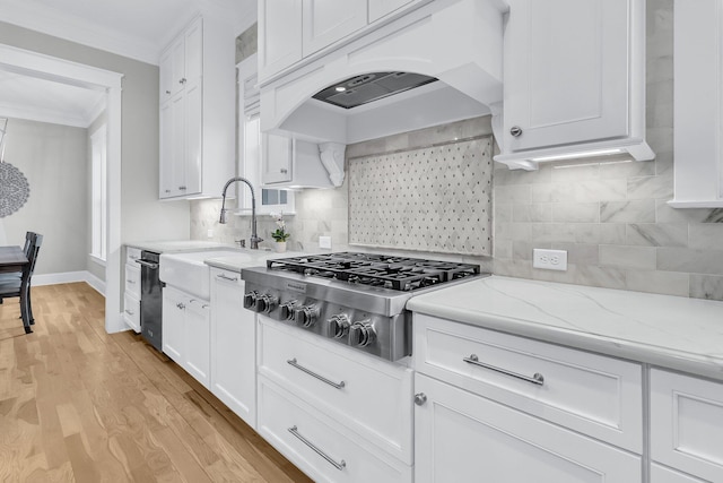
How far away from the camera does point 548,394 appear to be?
0.91 metres

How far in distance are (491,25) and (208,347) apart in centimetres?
226

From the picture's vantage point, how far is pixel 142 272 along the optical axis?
3.33 m

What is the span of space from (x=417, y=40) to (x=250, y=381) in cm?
178

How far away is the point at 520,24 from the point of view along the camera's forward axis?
1271 millimetres

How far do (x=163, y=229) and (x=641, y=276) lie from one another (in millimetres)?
4355

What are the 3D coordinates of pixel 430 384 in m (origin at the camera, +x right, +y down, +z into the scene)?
(0.22, 0.44, 1.14)

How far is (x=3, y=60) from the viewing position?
3.25 m

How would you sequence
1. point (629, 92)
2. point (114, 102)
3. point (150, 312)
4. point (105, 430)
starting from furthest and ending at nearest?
point (114, 102)
point (150, 312)
point (105, 430)
point (629, 92)

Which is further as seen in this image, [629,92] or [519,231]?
[519,231]

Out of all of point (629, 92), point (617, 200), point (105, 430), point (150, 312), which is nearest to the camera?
point (629, 92)

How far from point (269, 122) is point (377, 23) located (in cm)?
86

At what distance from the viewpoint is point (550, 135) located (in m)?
1.20

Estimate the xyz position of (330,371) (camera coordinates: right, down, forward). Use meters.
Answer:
(-0.12, 0.51, 1.46)

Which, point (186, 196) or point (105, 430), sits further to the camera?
point (186, 196)

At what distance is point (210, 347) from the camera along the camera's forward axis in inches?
90.1

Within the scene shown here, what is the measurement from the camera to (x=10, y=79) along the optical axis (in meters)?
4.77

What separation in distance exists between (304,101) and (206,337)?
156 centimetres

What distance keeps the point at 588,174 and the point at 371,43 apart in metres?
1.04

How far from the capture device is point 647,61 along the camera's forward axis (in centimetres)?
126

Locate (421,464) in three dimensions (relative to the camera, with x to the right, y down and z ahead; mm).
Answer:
(193, 709, 1173)

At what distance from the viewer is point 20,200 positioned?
6.05 meters
